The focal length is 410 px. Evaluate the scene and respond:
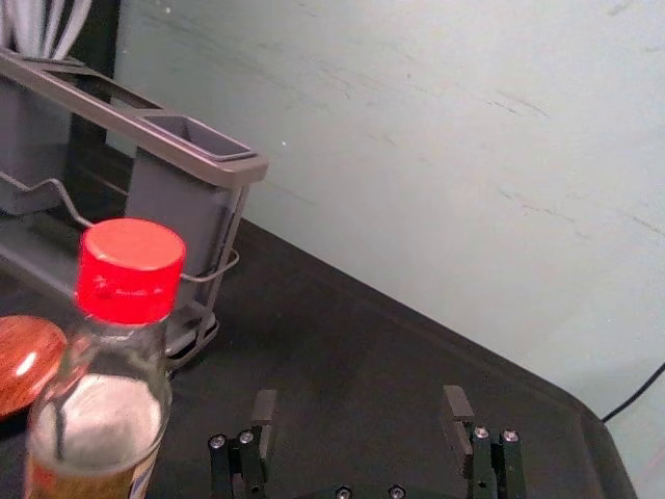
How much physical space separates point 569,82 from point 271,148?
0.539 meters

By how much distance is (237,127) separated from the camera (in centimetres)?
84.4

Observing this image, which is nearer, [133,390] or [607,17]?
[133,390]

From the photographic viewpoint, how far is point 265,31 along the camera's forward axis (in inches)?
30.09

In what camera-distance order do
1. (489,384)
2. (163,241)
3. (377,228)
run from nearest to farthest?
(163,241), (489,384), (377,228)

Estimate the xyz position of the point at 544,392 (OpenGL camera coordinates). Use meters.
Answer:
(0.249, -0.166, -0.475)

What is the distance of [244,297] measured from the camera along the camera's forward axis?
16.15 inches

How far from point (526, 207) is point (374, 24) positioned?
1.362 feet

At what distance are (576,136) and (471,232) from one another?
0.229 m

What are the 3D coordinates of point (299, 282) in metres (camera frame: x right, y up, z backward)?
(-0.037, -0.037, -0.475)

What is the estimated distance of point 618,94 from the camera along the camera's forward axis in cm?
62.7

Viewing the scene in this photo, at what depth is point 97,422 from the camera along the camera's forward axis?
0.146 meters

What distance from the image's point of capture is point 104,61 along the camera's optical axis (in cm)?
84.6

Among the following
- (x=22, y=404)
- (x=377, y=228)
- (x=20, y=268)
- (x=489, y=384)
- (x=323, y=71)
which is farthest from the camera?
(x=377, y=228)

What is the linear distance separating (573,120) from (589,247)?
22.1 centimetres

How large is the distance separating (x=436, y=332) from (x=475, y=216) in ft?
1.091

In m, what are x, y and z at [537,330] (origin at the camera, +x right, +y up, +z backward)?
(0.396, -0.153, -0.782)

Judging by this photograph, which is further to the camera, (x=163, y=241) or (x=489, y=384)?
(x=489, y=384)

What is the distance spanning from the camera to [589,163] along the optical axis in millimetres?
669

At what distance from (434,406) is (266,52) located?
692mm

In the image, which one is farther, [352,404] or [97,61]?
[97,61]

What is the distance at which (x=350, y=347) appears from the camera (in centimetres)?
40.9

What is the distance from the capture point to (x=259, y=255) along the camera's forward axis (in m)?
0.493
